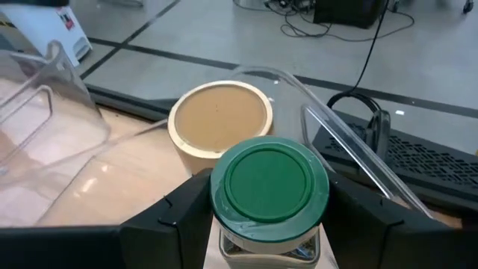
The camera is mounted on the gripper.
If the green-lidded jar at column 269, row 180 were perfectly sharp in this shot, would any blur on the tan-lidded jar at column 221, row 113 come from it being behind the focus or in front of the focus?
behind the focus
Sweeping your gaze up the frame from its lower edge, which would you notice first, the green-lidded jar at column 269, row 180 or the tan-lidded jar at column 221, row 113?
the green-lidded jar
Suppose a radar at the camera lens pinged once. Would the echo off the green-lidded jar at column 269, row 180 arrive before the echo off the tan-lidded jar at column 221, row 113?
yes
